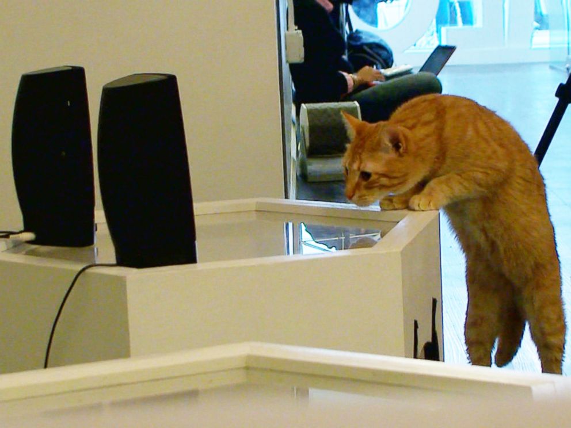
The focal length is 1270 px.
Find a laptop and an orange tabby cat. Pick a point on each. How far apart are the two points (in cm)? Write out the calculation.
Laptop: pixel (428, 64), depth ≈ 448.7 cm
Orange tabby cat: pixel (476, 211), depth ≈ 199.2 cm
Gap across the image ≈ 56.3 cm
Depth gap = 448.7 - 199.2 = 249.5 cm
Straight-line distance = √(gap across the image² + depth gap²) = √(56.3² + 249.5²) = 255.8 cm
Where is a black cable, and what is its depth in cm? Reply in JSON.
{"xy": [63, 304], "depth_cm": 144.6}
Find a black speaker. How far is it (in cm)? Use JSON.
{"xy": [145, 172], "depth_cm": 143.0}
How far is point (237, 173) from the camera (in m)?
2.356
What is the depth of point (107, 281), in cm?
138.9
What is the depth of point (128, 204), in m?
1.444
